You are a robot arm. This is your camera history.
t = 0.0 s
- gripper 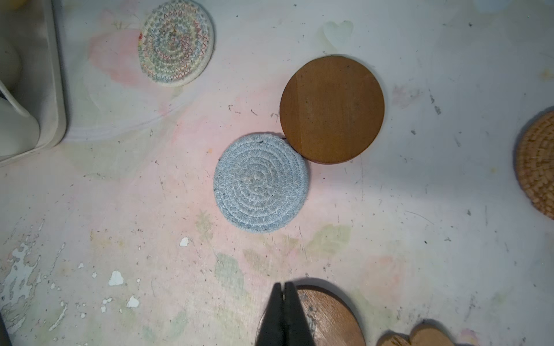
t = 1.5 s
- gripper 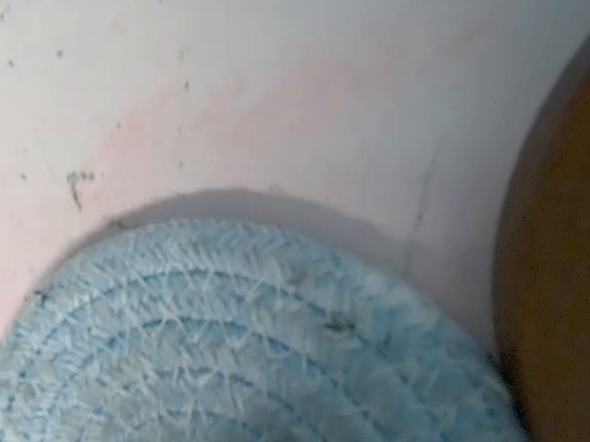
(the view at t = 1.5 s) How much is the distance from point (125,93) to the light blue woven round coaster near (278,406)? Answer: approximately 59 mm
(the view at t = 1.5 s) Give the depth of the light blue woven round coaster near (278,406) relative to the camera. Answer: approximately 93 mm
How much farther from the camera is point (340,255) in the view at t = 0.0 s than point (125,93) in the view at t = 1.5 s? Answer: 113 mm
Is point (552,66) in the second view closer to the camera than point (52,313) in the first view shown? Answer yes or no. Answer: yes
